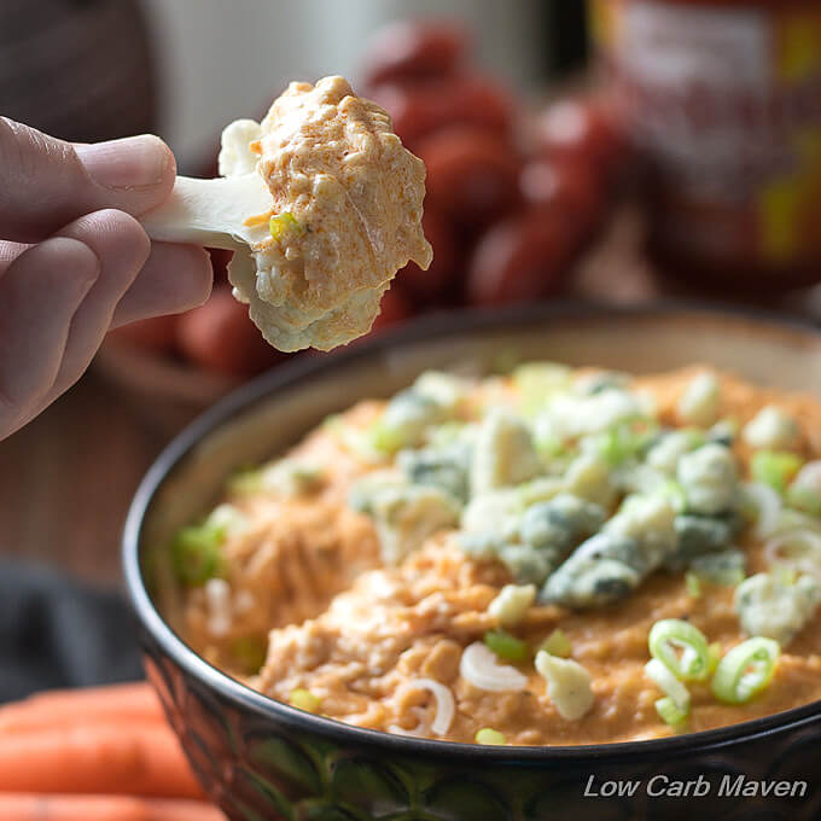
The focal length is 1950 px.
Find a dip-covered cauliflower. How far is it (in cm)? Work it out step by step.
Pixel: (324, 215)
Edge pixels: (319, 348), (331, 77)
Apparent size = sqrt((331 - 319)**2 + (348 - 77)**2) = 271 px
Physical size ~ 3.8 cm
Distance = focal length * physical size / apparent size = 1950 * 3.8 / 271 = 27.3 cm
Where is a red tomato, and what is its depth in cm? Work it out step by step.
Pixel: (446, 105)
Edge pixels: (376, 102), (513, 105)
Apparent size = sqrt((513 - 376)**2 + (105 - 102)**2) = 137 px
Physical size ~ 3.8 cm
Distance = focal length * physical size / apparent size = 1950 * 3.8 / 137 = 54.1 cm
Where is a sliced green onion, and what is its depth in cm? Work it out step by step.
Pixel: (745, 670)
Edge pixels: (717, 698), (774, 641)
Apparent size = sqrt((774 - 717)**2 + (698 - 641)**2) = 81 px
Physical size ~ 1.2 cm
Distance = focal length * physical size / apparent size = 1950 * 1.2 / 81 = 28.9 cm
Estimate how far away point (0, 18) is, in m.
0.488
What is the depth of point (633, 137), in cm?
53.0
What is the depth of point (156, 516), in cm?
34.5
